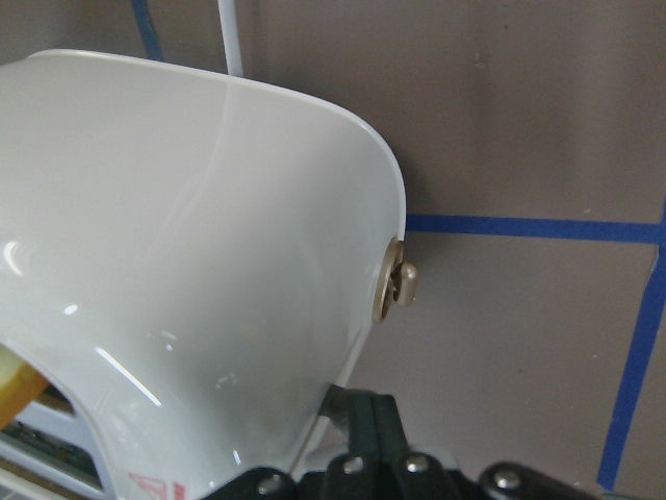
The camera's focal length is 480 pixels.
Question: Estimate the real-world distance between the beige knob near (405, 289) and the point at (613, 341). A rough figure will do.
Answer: 13 centimetres

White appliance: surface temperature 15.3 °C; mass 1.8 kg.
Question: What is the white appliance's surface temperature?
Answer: The white appliance's surface temperature is 15.3 °C.

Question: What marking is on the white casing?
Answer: There is a small red printed marking, including a triangle, near its lower edge.

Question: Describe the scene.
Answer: A glossy white curved appliance, which looks like a toaster, sits on a dull grey-brown surface marked with blue lines. A beige knob sticks out from its end, and something yellow-orange shows at the left edge. Dark gripper parts with metal screws are visible at the bottom.

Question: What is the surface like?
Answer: Dull grey-brown, with blue lines

